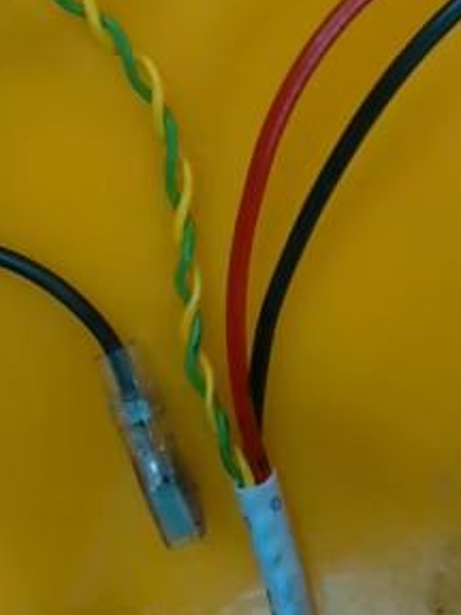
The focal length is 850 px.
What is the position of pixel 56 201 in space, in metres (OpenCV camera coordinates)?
(-0.017, -0.011, 0.086)

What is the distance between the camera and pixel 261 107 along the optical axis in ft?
0.265

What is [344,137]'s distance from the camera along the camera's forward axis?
0.252ft

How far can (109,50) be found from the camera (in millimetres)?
77

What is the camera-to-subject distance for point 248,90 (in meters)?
0.080

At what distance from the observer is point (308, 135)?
8.1 centimetres

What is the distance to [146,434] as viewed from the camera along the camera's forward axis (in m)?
0.089

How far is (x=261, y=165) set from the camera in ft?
0.252

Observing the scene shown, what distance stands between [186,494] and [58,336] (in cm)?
2.1

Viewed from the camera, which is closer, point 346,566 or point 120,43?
point 120,43

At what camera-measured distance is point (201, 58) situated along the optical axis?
3.14 inches

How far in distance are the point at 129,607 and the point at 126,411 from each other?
0.090 feet

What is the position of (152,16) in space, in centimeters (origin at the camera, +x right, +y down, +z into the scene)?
(-0.7, -2.7, 7.9)

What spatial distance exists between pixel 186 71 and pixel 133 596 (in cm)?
6.0

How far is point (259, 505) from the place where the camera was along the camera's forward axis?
9.1cm

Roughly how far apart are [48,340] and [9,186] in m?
0.017

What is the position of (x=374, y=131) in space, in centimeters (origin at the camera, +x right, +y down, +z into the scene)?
(1.4, -1.7, 8.0)
